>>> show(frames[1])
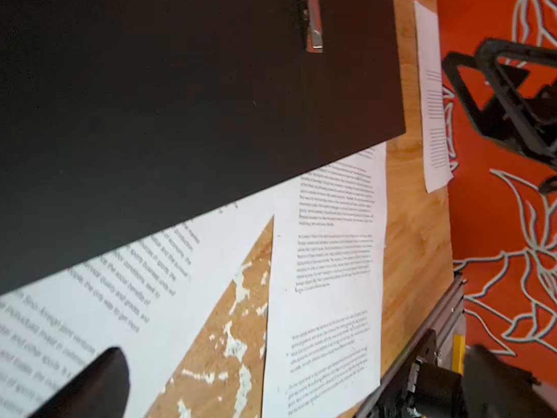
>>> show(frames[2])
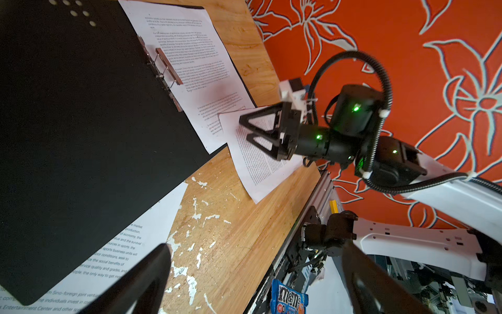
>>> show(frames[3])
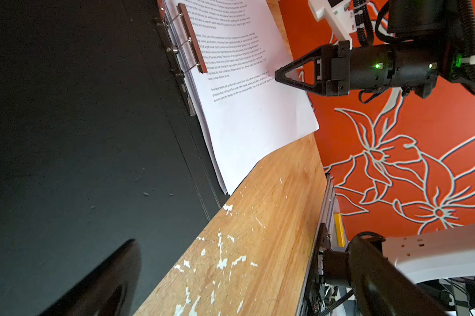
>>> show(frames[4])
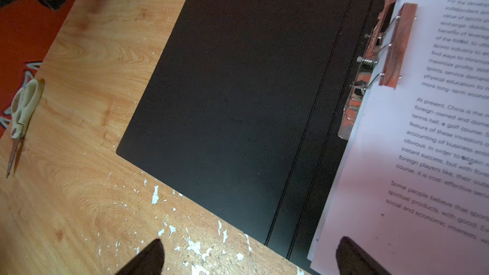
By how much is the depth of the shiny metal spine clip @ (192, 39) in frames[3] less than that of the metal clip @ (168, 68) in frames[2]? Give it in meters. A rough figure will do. 0.10m
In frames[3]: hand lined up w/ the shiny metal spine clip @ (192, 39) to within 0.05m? No
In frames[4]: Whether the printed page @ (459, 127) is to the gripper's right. Yes
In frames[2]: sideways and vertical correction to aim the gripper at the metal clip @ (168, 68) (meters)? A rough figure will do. Left 0.15m and up 0.07m
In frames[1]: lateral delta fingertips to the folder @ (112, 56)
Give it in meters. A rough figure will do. Left 0.10m
